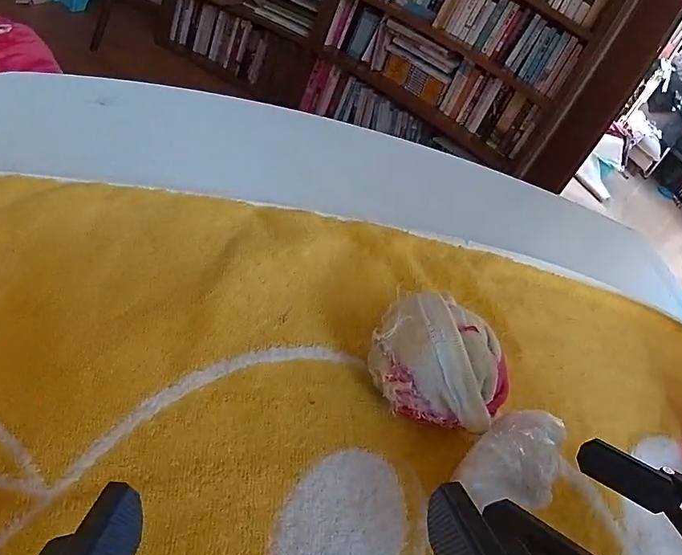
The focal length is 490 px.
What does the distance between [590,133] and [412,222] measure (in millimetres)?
1398

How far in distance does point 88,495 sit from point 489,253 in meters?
0.295

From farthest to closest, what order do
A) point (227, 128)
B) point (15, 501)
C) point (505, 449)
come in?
1. point (227, 128)
2. point (505, 449)
3. point (15, 501)

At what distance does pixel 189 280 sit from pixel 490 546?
0.617ft

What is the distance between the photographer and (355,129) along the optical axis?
0.433 meters

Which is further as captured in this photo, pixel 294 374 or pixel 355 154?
pixel 355 154

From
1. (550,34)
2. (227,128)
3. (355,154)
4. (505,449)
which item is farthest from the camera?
(550,34)

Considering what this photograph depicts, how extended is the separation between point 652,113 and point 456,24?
3.327 meters

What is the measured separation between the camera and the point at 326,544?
16.5 centimetres

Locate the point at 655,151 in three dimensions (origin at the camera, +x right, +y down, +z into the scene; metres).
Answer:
(2.656, -1.165, 3.491)

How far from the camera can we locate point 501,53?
4.395 ft

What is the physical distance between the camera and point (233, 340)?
21.6 cm

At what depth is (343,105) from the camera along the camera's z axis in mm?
1701

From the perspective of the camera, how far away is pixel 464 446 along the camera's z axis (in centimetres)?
22.1

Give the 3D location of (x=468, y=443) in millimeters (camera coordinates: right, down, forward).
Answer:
(63, 78, 223)

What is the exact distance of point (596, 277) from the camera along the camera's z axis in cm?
42.1

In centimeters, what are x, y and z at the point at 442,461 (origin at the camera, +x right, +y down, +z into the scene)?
(4.8, 8.2, 21.1)

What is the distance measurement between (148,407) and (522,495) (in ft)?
0.513

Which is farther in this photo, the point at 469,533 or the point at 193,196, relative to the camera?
the point at 193,196

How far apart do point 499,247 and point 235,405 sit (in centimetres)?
26.2

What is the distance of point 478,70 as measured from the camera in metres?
1.402

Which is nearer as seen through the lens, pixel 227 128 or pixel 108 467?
pixel 108 467

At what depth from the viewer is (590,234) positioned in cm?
48.4
